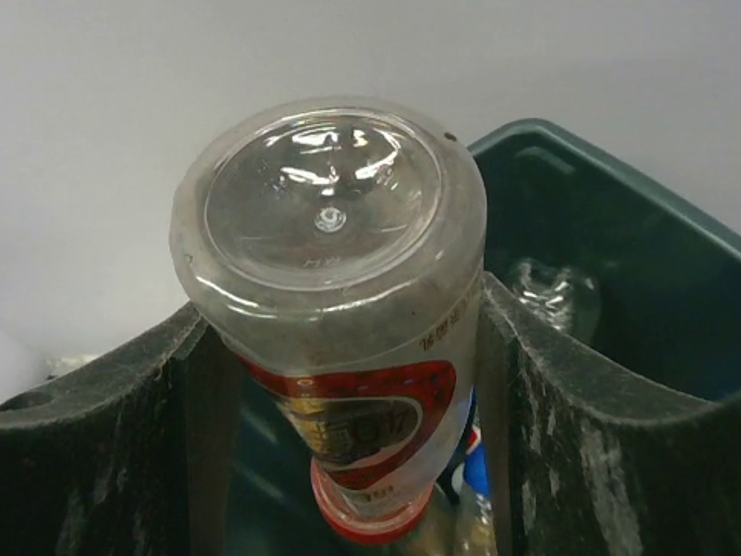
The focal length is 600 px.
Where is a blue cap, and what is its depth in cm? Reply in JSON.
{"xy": [472, 464], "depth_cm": 36.3}
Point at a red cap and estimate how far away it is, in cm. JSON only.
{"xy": [371, 532], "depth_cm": 18.3}
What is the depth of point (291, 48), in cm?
42.8
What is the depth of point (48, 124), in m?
0.525
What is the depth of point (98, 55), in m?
0.460
